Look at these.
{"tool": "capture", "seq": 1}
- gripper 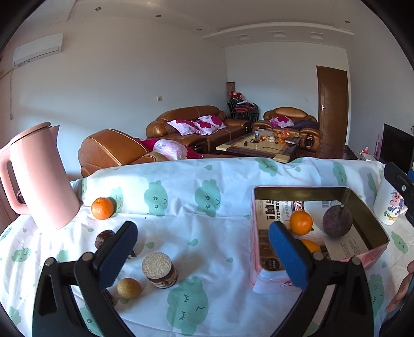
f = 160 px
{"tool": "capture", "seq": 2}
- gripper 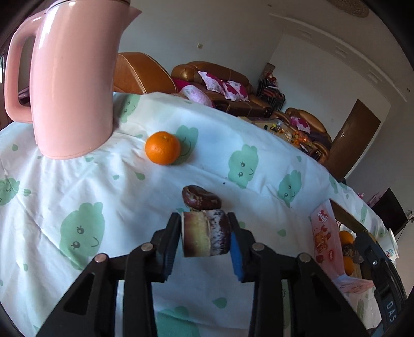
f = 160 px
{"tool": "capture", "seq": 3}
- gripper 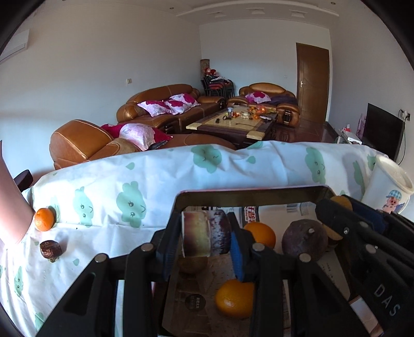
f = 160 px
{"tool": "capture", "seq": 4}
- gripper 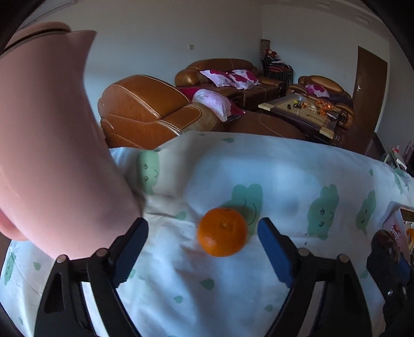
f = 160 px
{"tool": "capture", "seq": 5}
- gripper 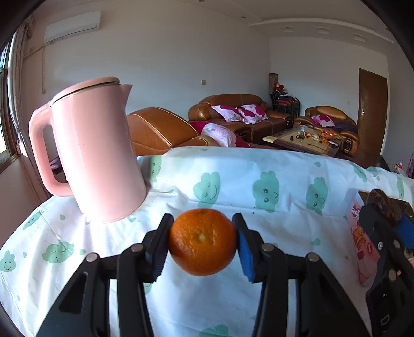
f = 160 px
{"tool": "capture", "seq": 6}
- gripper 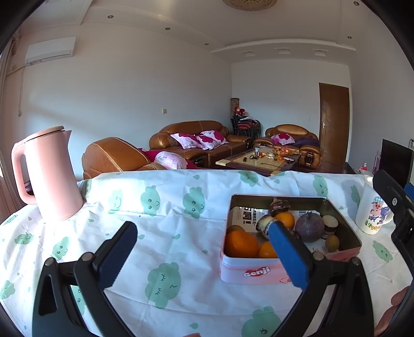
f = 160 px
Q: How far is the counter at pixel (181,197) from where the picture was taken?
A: 1.0 feet.
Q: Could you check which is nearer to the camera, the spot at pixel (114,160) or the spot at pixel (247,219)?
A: The spot at pixel (247,219).
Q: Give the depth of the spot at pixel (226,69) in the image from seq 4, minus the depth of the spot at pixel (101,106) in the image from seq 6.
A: 1.4 feet.
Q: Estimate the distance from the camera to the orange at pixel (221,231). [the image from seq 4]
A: 0.4 feet.
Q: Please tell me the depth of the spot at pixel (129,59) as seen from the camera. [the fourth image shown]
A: 4.8 feet.
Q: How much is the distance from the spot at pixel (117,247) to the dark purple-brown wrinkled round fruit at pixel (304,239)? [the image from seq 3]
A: 0.7 feet.
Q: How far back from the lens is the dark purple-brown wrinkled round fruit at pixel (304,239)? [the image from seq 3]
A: 0.4 feet.
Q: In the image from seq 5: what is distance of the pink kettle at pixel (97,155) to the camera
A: 0.6 feet.
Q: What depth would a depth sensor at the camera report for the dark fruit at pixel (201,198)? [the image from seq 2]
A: 0.5 feet.
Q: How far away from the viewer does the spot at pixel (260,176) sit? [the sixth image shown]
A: 1.1 feet.
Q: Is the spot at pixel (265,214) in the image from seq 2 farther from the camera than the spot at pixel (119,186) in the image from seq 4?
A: Yep.
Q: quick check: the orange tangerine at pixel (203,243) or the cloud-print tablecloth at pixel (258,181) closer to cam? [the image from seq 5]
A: The orange tangerine.
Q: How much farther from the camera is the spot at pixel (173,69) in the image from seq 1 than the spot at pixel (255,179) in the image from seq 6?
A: 7.4 feet.
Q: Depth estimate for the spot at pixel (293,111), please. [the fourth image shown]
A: 4.2 feet.
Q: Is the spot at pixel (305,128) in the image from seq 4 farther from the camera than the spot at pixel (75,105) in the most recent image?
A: Nope.
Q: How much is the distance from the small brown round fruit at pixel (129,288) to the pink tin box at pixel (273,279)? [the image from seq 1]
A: 0.5 feet.
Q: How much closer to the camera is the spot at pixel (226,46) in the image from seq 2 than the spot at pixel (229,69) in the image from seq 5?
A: 1.3 feet.
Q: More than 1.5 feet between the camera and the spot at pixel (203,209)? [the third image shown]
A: Nope.
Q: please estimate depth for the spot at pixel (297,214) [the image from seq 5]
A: 0.7 feet.
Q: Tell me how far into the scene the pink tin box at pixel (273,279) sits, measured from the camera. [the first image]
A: 0.4 feet.
